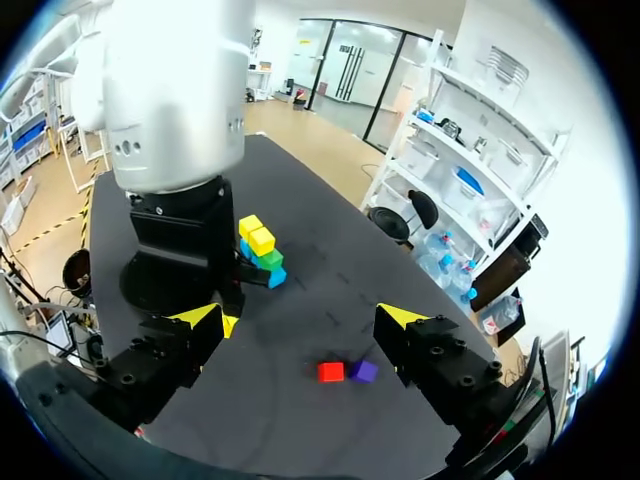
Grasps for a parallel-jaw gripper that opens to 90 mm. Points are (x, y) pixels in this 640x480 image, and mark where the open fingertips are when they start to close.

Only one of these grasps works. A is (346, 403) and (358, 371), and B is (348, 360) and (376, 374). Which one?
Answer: B

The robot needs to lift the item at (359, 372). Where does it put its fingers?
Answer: [[346, 363], [372, 383]]

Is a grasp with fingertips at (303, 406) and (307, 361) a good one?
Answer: No

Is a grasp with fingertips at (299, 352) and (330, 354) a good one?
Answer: No

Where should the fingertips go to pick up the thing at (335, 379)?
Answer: [[325, 353], [328, 394]]

